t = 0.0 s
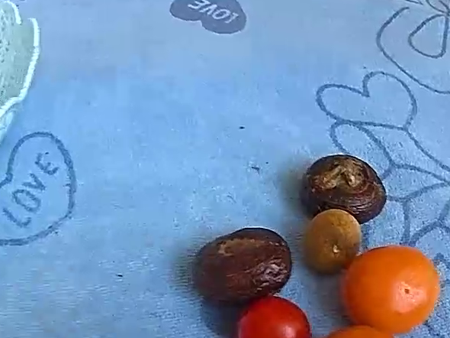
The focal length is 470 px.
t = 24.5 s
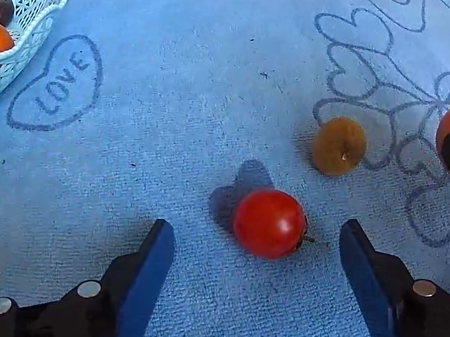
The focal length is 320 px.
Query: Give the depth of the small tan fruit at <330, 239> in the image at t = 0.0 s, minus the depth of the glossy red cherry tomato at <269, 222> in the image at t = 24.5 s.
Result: 8.9cm
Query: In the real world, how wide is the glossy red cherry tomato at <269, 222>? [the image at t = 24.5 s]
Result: around 2.8cm
